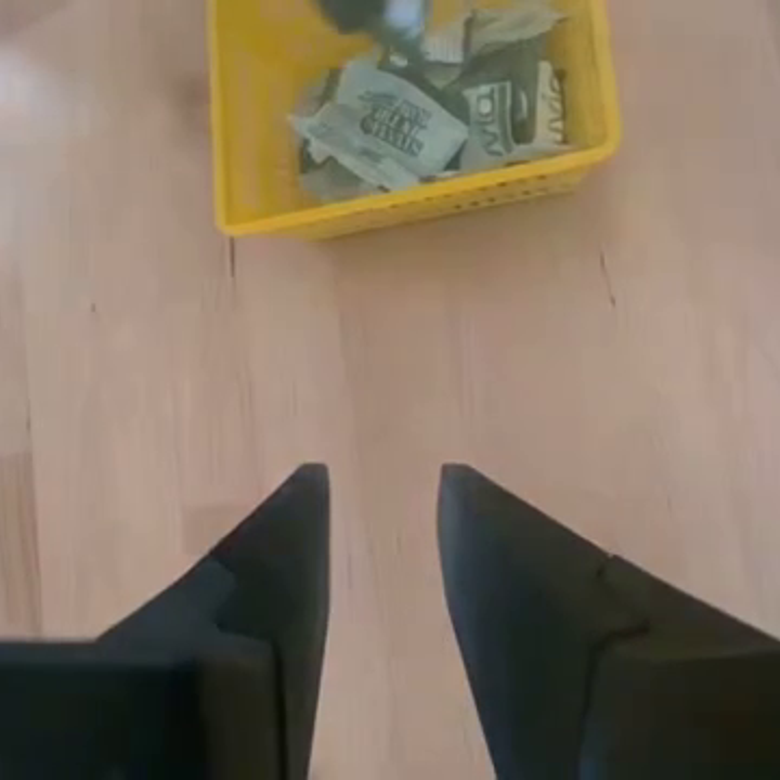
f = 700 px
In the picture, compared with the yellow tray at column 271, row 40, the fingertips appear lower.
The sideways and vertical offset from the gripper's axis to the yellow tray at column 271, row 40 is 0.025 m to the left and 0.093 m up.
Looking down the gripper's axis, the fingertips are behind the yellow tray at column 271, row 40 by 0.259 m.
